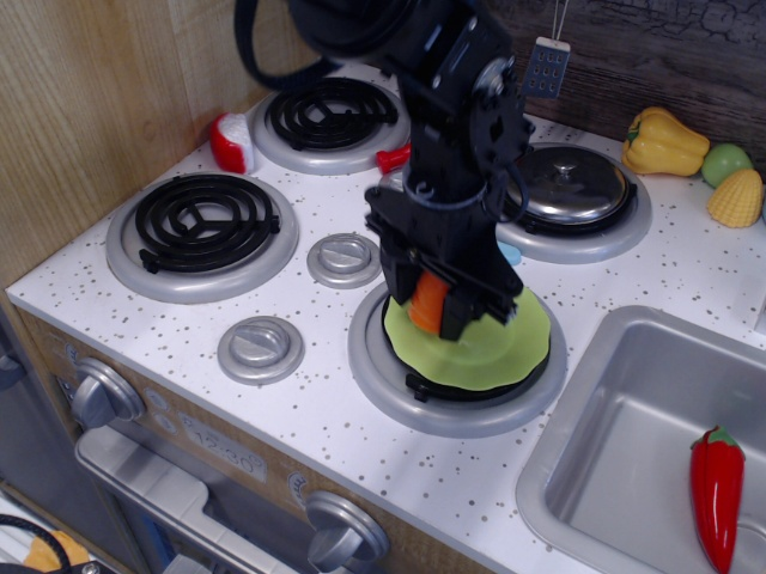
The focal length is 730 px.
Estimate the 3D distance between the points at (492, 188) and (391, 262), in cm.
7.6
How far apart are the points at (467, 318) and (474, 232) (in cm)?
4.6
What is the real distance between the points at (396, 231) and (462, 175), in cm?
8.2
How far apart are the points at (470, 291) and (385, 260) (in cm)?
5.7
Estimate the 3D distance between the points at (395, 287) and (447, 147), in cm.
13.1
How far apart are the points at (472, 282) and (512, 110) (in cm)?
10.2
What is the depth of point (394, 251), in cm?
39.4
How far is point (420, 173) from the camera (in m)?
0.336
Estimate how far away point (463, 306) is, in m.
0.376
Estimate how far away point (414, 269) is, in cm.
42.9
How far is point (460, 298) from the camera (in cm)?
37.4
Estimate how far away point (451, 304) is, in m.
0.383
